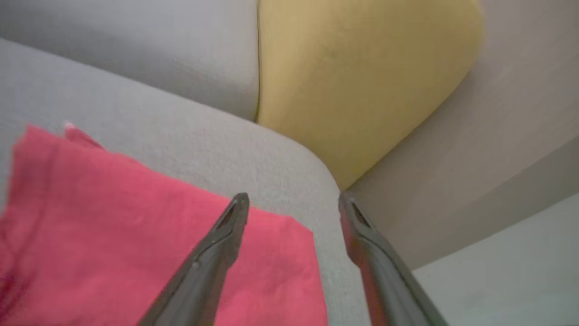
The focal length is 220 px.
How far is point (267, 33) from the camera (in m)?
0.601
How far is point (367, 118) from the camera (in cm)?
44.9
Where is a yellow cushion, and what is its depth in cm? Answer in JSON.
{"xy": [353, 82], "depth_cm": 38.6}
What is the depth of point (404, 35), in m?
0.336
